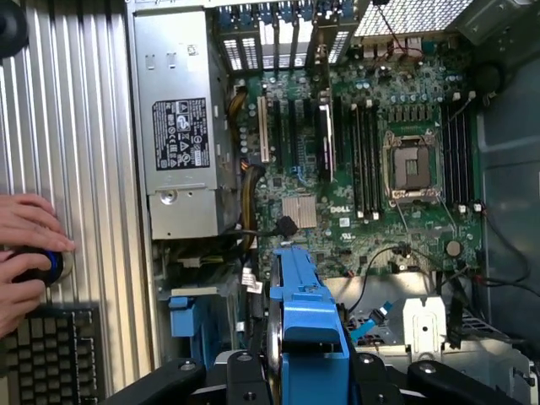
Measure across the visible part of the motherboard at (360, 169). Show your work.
True size ≈ 29.1 cm
Opposite edges: (352, 48), (367, 263)
Size in pixels = √((367 - 352)² + (263 - 48)²) = 216 px
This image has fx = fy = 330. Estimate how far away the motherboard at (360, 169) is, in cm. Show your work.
Distance = focal length · true size / size in pixels = 330 · 29.1 / 216 = 44.5 cm
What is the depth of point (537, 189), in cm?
35.0
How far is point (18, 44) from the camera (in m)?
0.474
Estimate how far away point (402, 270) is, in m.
0.451
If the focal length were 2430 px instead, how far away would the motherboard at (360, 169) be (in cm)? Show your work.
Distance = focal length · true size / size in pixels = 2430 · 29.1 / 216 = 327.4 cm
